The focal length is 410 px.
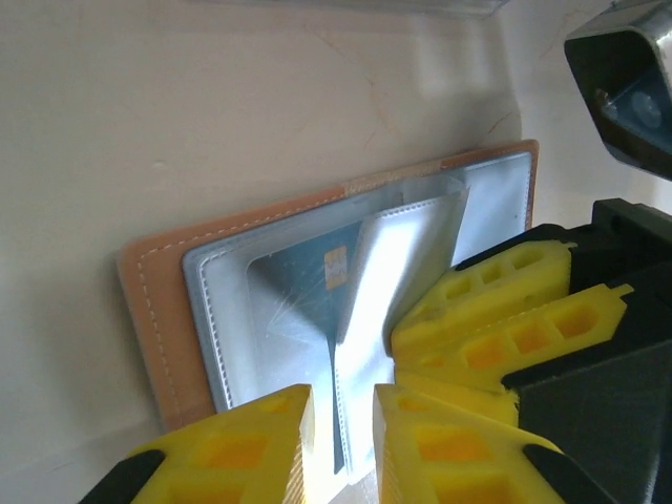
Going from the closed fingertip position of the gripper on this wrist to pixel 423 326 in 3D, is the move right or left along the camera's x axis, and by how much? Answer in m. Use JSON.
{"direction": "right", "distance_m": 0.027}

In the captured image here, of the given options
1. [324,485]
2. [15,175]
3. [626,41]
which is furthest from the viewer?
[324,485]

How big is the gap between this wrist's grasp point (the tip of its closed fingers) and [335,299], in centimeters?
3.5

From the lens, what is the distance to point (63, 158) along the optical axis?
0.076 meters

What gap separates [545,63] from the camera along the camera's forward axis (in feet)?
0.536

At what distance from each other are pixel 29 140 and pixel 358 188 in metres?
0.077

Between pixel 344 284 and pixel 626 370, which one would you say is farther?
pixel 344 284

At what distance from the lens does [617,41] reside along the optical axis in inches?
3.98

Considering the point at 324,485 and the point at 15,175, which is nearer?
the point at 15,175

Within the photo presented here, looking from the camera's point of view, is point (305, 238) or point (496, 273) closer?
point (305, 238)

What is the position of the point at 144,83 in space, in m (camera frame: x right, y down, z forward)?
(-0.038, -0.033, 0.081)

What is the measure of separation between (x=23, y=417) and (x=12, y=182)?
47 millimetres

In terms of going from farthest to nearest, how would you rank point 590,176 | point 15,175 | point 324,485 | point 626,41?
point 590,176 > point 324,485 > point 626,41 > point 15,175

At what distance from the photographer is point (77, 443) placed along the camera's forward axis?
0.297 feet

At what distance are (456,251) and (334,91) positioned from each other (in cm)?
7.6

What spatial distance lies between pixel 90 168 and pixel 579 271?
0.133 metres

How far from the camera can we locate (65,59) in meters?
0.073

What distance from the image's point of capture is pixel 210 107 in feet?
0.295

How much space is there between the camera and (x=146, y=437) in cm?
9.9

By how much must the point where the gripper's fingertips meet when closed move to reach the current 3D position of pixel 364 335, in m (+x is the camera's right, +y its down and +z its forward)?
(0.007, -0.008, 0.038)

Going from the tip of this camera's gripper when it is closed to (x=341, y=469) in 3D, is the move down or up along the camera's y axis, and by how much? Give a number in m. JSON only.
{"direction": "down", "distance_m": 0.042}

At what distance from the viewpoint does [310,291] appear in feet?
0.377

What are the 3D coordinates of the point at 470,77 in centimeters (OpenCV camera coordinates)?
(4.5, -5.9, 13.9)

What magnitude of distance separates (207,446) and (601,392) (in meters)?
0.083

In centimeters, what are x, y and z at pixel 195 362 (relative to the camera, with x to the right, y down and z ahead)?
(-3.3, 2.6, 9.8)

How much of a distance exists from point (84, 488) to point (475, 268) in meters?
0.128

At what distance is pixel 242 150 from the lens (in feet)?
0.318
